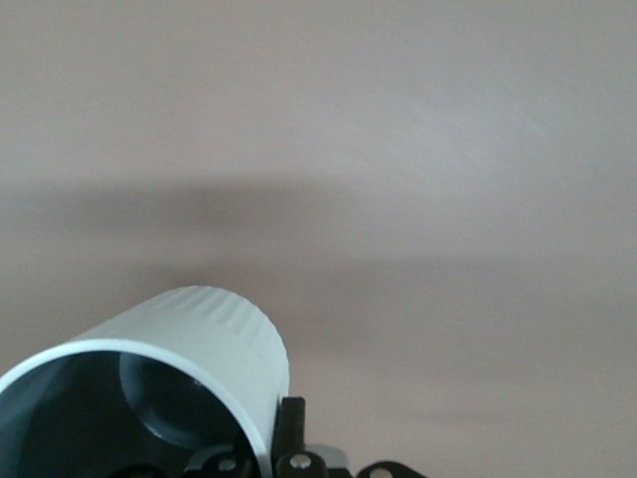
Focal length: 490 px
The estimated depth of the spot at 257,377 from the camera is 14.4 centimeters.
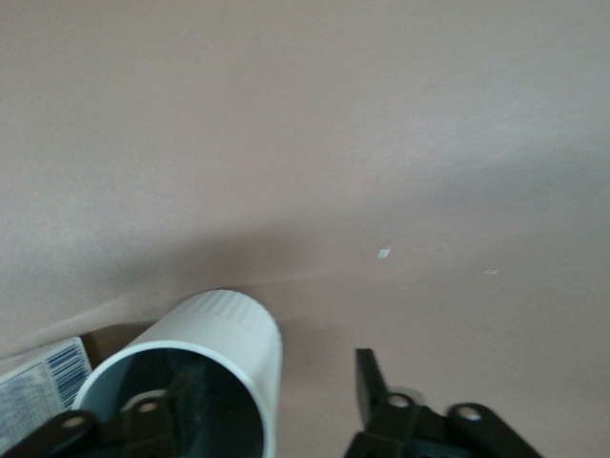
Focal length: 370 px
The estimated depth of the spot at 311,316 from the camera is 23.3 centimeters.
